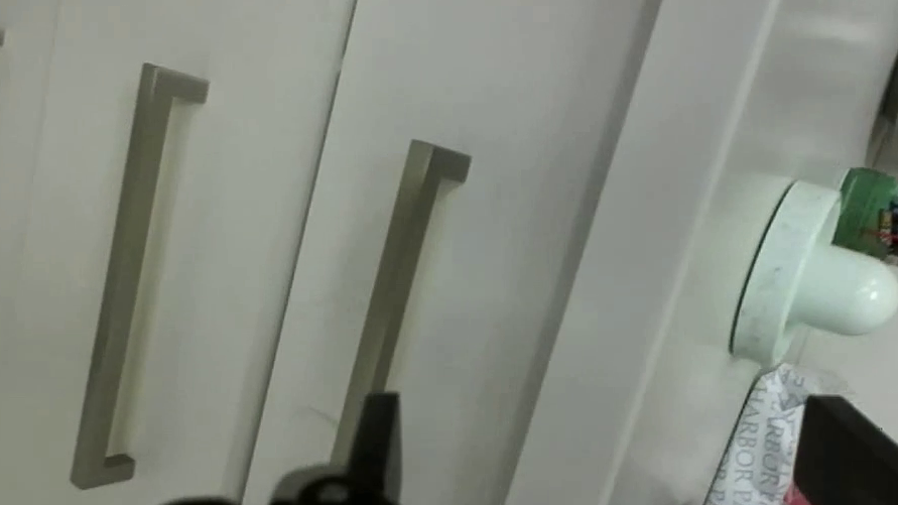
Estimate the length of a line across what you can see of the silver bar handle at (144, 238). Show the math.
True span ≈ 24.9 cm
Edges: (97, 486), (176, 72)
Span in the image = √((176 − 97)² + (486 − 72)²) = 421 px
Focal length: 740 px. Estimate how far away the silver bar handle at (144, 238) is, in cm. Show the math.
Depth = focal length × true span ÷ span in the image = 740 × 24.9 ÷ 421 = 43.8 cm
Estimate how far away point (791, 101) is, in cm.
31.5
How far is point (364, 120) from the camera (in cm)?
37.6
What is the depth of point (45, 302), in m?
0.52
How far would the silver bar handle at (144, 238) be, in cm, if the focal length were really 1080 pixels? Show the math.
Depth = focal length × true span ÷ span in the image = 1080 × 24.9 ÷ 421 = 63.9 cm
